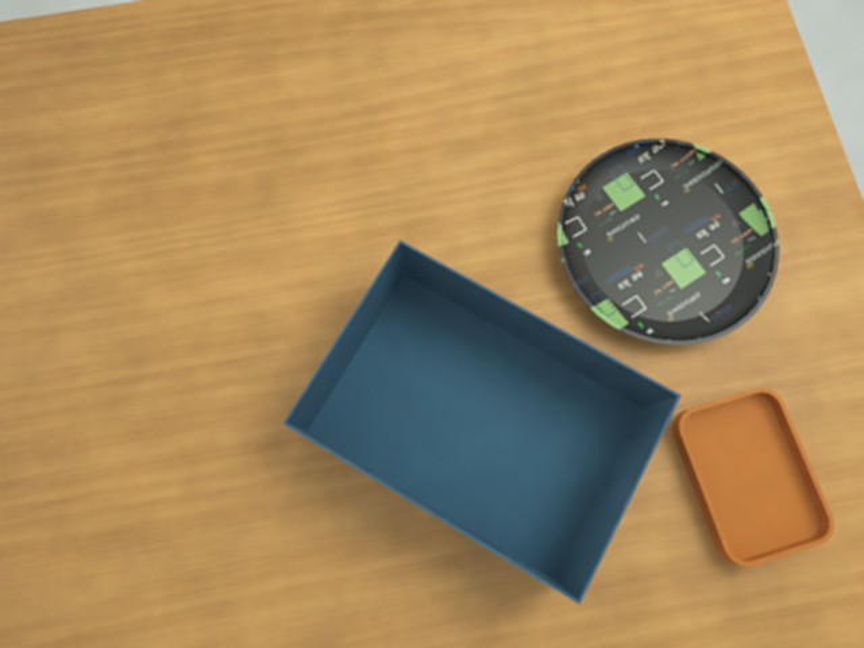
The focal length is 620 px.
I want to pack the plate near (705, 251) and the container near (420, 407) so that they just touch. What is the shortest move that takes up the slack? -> About 3.6 centimetres.
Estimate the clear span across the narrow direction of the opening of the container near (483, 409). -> About 13.0 centimetres.
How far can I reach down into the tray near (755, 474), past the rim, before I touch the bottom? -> About 1.1 centimetres.
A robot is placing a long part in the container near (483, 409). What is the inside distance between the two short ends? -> About 19.2 centimetres.
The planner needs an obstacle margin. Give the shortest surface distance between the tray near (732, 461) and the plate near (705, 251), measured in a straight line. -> About 3.9 centimetres.
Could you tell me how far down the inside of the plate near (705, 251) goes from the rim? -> About 1.2 centimetres.
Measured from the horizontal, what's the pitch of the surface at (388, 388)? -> About 0 degrees.
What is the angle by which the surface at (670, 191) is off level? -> About 0 degrees.
